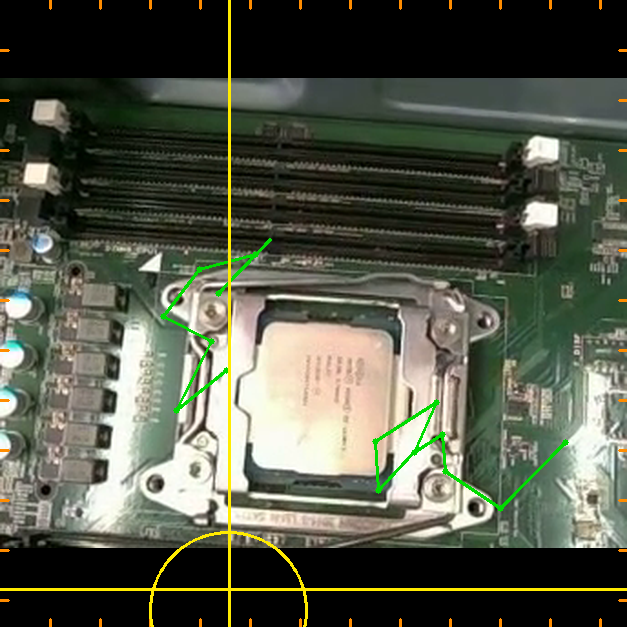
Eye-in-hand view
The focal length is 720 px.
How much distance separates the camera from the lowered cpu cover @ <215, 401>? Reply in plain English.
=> The lowered cpu cover @ <215, 401> sits 8.3 inches from the camera.
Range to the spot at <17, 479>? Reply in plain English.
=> Along the camera's viewing axis, the spot at <17, 479> is 8.4 inches out.
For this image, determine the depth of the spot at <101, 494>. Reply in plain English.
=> The spot at <101, 494> sits 8.3 inches from the camera.
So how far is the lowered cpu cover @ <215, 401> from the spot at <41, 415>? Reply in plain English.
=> As the crow flies, the lowered cpu cover @ <215, 401> to the spot at <41, 415> is 2.1 inches.
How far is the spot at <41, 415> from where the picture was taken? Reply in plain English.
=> The photo places the spot at <41, 415> at a depth of 8.5 inches.
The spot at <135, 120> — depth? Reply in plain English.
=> Along the camera's viewing axis, the spot at <135, 120> is 9.2 inches out.
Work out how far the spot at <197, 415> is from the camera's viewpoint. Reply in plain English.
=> The spot at <197, 415> is at a depth of 8.3 inches.
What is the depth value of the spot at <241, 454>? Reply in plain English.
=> The camera's distance to the spot at <241, 454> comes out to 8.1 inches.
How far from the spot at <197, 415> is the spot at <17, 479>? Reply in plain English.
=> The distance separating the spot at <17, 479> and the spot at <197, 415> is roughly 2.2 inches.
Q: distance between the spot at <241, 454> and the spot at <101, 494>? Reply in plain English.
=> The spot at <241, 454> and the spot at <101, 494> are 1.7 inches apart.
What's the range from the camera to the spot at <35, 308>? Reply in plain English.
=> In this image, the depth of the spot at <35, 308> is roughly 8.5 inches.
